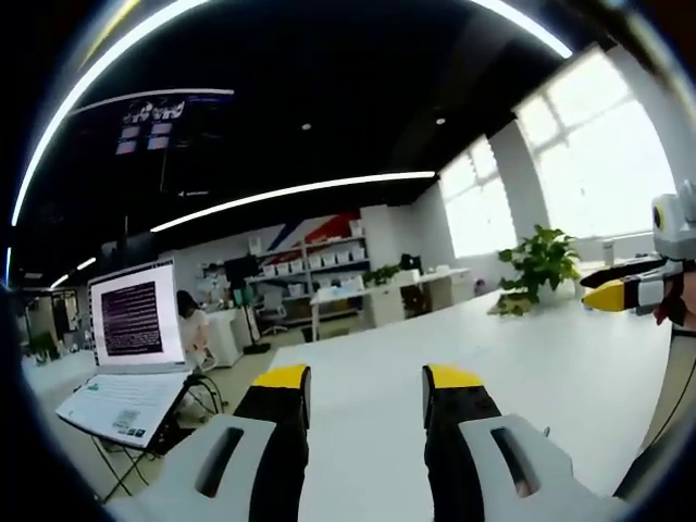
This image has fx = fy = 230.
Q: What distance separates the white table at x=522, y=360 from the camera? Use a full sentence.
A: The camera sees the white table at x=522, y=360 at a depth of 46.3 centimeters.
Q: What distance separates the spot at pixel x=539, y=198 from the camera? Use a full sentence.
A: The camera sees the spot at pixel x=539, y=198 at a depth of 205.5 centimeters.
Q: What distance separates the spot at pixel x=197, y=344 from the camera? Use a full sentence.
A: The camera sees the spot at pixel x=197, y=344 at a depth of 150.5 centimeters.
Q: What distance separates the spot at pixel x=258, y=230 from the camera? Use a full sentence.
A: The camera sees the spot at pixel x=258, y=230 at a depth of 543.2 centimeters.
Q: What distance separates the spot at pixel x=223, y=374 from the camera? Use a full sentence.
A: The camera sees the spot at pixel x=223, y=374 at a depth of 252.1 centimeters.
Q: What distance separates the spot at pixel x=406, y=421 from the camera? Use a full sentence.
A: The camera sees the spot at pixel x=406, y=421 at a depth of 38.3 centimeters.
